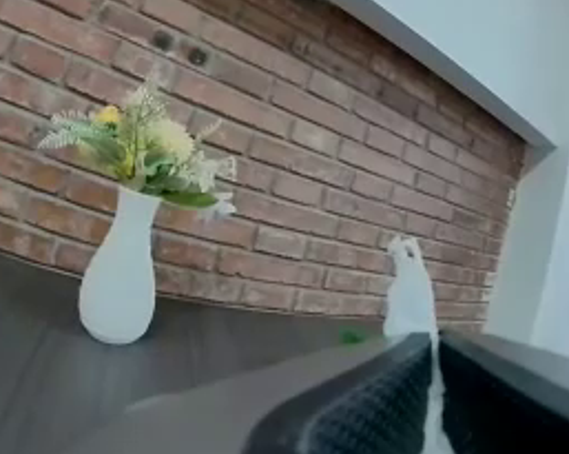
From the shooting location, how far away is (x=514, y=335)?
2.941ft

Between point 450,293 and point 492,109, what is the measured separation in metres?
0.58

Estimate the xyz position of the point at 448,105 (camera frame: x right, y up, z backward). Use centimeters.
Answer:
(43.7, 34.1, -81.0)

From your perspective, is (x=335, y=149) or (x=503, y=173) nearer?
(x=335, y=149)

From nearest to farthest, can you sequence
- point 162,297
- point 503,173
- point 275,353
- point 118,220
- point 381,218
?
1. point 118,220
2. point 275,353
3. point 162,297
4. point 381,218
5. point 503,173

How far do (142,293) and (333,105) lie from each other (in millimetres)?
513

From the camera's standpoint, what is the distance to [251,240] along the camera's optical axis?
715 mm

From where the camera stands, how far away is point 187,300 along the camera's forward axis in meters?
0.69

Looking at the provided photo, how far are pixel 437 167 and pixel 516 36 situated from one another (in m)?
0.46

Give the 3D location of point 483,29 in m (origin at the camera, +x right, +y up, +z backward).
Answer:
(0.467, 0.504, -0.645)

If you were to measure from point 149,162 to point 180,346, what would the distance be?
259mm

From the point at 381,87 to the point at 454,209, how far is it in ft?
1.40

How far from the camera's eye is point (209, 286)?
2.309 feet

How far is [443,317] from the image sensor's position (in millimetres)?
942

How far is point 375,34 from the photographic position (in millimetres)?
705

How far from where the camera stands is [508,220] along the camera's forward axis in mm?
983

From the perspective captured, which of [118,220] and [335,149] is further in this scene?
[335,149]

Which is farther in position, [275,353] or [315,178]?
[315,178]

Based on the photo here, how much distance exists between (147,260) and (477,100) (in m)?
0.86

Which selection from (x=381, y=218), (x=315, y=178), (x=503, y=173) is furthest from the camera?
(x=503, y=173)

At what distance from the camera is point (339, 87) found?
0.71 meters

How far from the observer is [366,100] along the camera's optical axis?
2.408ft

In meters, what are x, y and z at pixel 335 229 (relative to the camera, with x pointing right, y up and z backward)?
(0.113, -0.006, -0.772)
